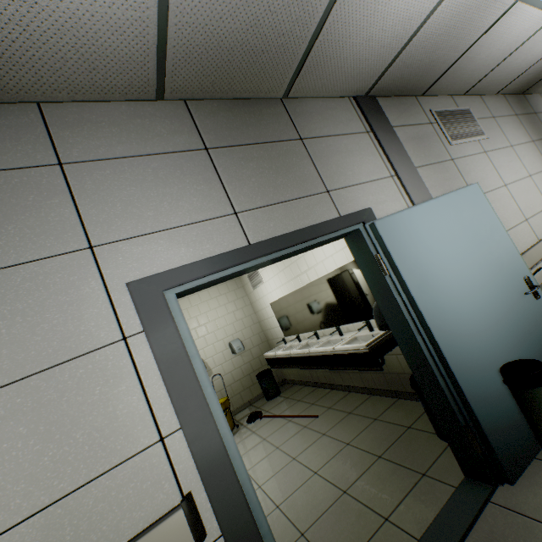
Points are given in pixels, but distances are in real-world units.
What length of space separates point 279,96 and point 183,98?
31.4 inches

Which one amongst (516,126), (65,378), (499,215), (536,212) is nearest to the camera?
(65,378)

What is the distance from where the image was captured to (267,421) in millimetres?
4840

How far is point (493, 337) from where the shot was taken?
2141 mm

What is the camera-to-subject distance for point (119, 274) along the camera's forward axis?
1.37m

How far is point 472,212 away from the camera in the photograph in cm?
249

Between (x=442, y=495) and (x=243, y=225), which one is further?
(x=442, y=495)

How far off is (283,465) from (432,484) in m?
1.75

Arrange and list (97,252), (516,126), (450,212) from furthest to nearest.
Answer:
1. (516,126)
2. (450,212)
3. (97,252)

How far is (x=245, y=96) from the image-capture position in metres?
2.03

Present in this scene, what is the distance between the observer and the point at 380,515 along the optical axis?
208cm

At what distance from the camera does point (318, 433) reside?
3658 millimetres

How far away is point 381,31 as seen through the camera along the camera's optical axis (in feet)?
6.61

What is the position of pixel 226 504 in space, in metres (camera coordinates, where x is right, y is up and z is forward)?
(-0.20, -1.06, 1.23)

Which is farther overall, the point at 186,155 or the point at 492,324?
the point at 492,324

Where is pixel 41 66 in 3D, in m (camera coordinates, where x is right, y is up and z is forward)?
(-1.11, 0.99, 1.31)

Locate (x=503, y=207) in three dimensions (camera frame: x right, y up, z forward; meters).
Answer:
(2.72, 0.75, 3.17)

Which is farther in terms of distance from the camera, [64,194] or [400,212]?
[400,212]

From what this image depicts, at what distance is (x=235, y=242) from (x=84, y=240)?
785 mm

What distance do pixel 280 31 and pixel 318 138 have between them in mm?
776

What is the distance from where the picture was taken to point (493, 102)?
4.04 m

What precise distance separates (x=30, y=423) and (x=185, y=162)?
1.50 metres

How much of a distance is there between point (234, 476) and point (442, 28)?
354 centimetres
